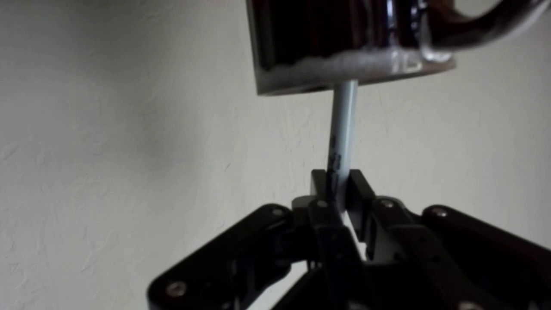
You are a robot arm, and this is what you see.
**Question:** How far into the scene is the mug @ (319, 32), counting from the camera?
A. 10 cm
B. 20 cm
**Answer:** A.

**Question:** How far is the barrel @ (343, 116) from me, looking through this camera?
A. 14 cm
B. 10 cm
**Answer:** A.

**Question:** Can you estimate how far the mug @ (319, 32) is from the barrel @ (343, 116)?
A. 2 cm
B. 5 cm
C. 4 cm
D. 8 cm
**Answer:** B.

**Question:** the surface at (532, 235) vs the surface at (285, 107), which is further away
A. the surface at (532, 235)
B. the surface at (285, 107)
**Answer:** A.

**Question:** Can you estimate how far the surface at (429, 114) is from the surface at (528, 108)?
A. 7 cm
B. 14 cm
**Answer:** B.

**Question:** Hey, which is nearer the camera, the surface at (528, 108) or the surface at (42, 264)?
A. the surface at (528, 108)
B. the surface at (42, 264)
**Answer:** B.

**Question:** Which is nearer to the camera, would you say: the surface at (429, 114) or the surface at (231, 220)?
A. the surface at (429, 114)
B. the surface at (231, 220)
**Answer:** B.

